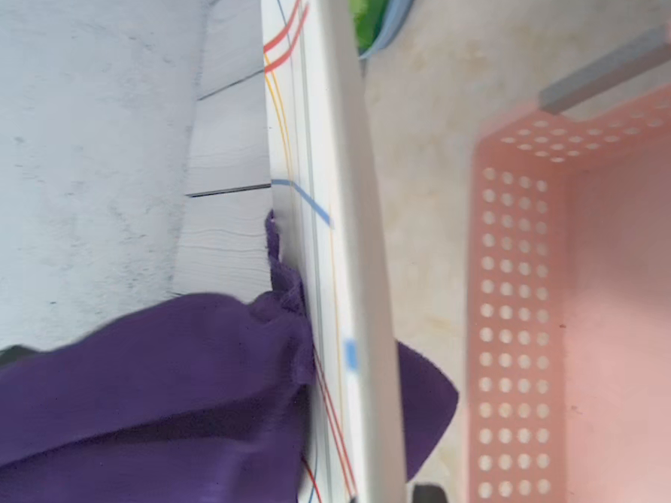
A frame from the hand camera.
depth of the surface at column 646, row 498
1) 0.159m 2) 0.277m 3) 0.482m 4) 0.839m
2

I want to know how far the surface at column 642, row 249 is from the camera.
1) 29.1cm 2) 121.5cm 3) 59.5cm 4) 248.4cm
1

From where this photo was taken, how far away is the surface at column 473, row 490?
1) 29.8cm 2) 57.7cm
1

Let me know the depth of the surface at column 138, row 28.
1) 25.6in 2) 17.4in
1

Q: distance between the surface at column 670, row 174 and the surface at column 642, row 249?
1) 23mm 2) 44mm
2

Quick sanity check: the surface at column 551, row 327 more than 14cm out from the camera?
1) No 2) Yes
2

